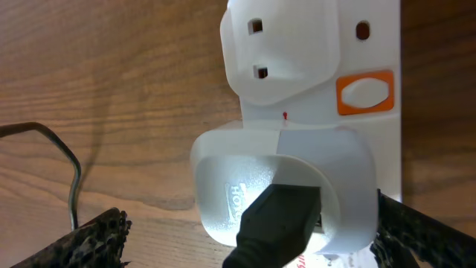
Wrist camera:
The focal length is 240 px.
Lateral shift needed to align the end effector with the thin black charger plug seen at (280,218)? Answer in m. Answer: 0.011 m right, roughly.
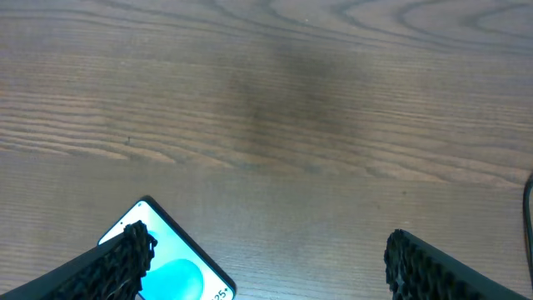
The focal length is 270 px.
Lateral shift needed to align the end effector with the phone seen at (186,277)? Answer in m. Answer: 0.091 m left, roughly.
